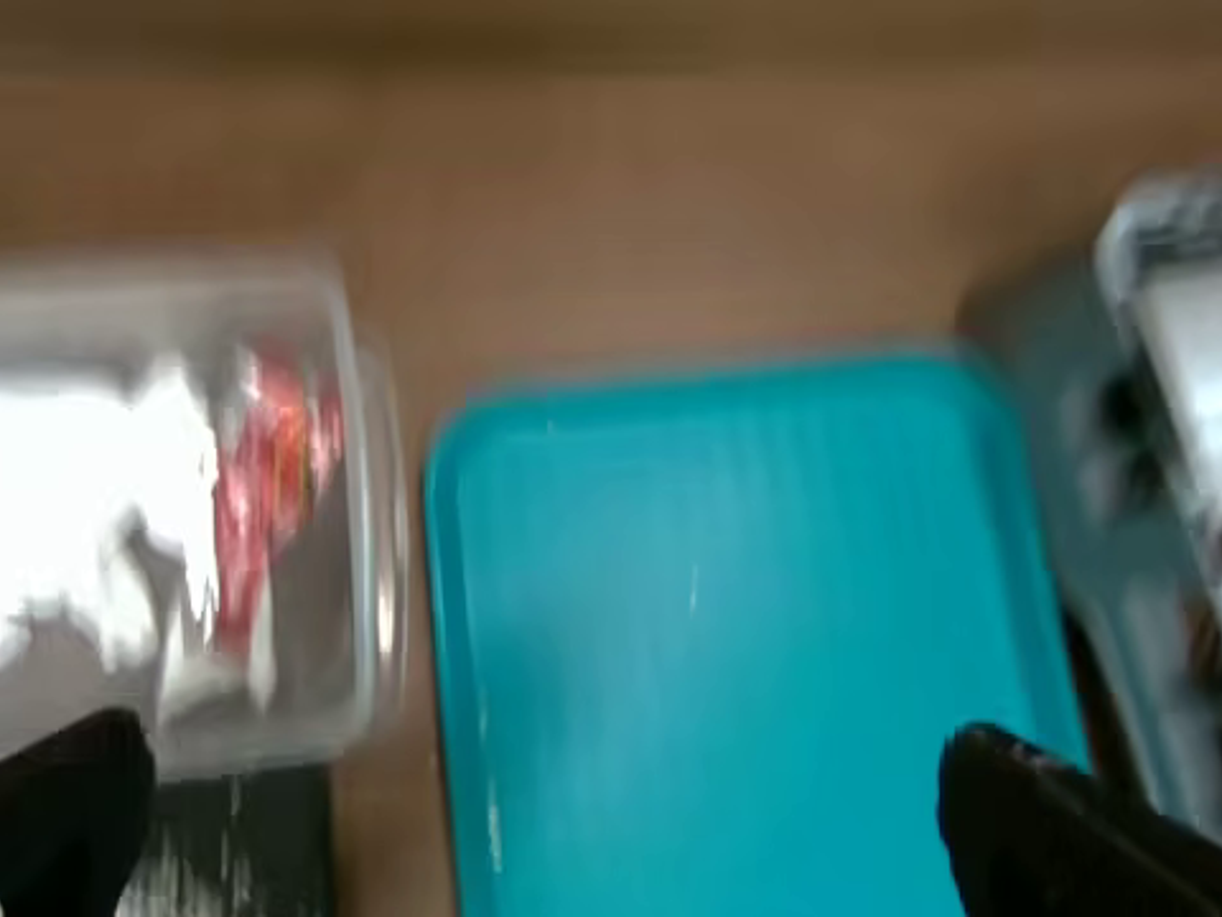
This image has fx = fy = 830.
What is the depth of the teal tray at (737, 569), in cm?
41.2
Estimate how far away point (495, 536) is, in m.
0.41
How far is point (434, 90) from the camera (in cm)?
46.5
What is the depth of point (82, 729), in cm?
8.4
